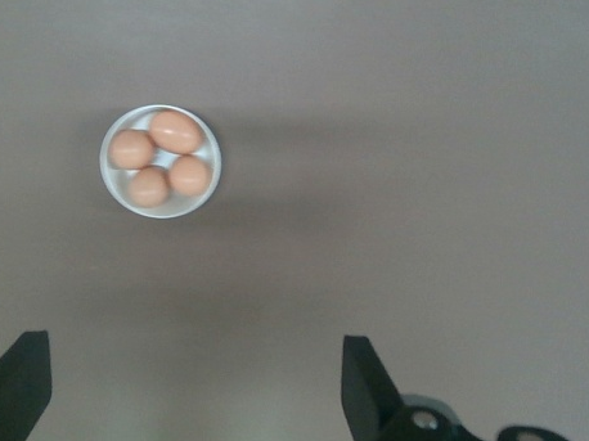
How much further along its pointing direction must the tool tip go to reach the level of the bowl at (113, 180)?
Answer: Roughly 14.1 inches.
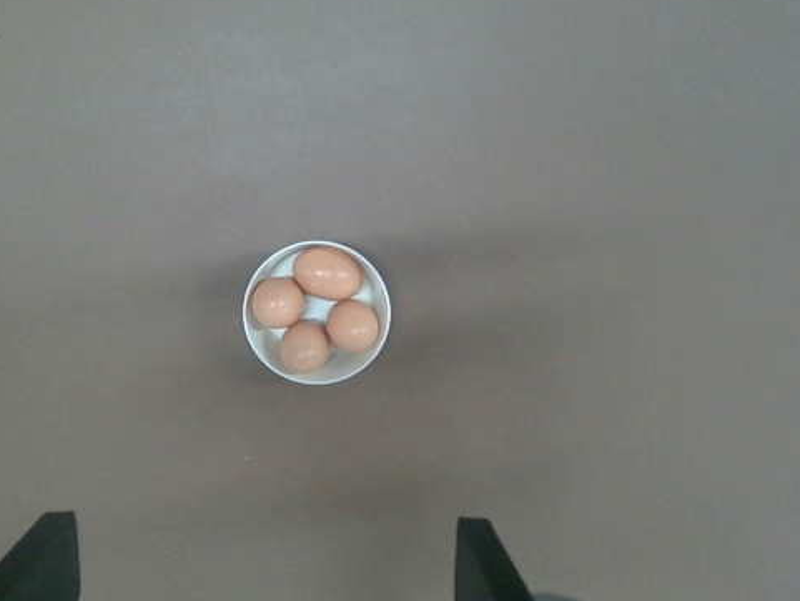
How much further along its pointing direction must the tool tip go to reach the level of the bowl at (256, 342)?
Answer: Roughly 14.4 inches.
